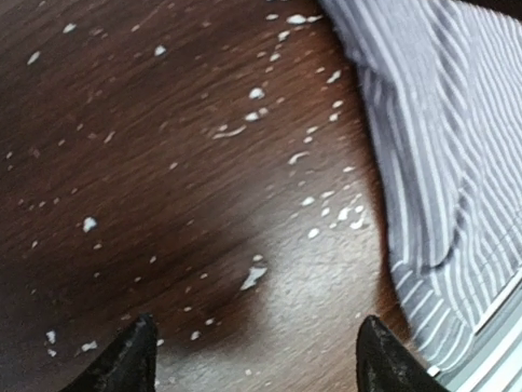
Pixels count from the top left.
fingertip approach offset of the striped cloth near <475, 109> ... 9.1cm
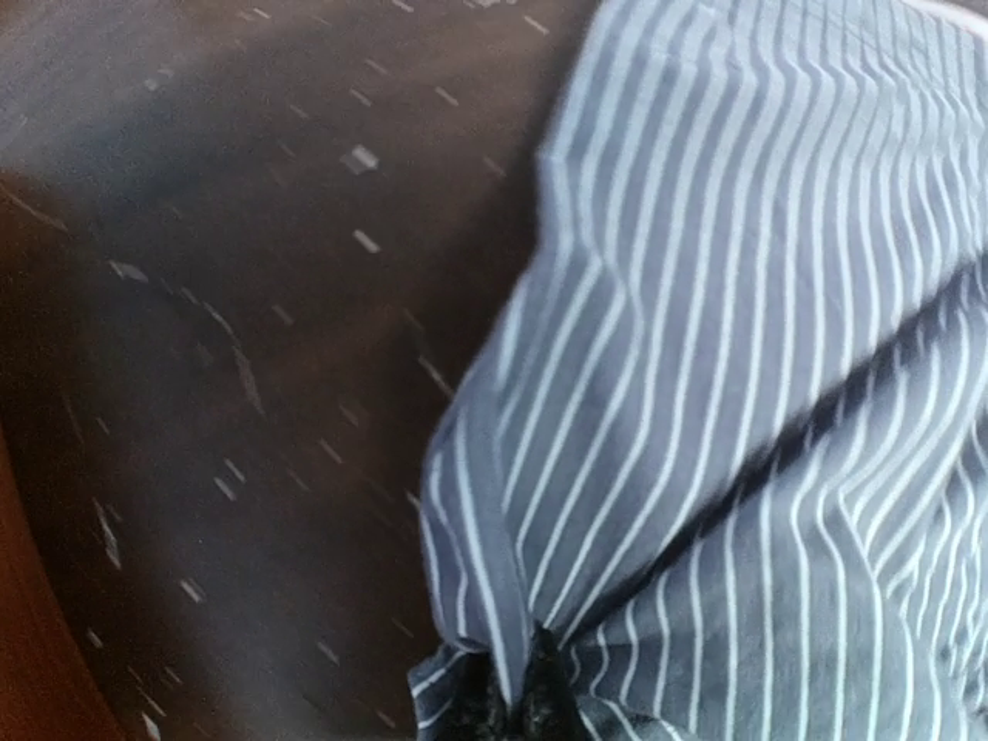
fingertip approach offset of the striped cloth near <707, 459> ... 2.0cm
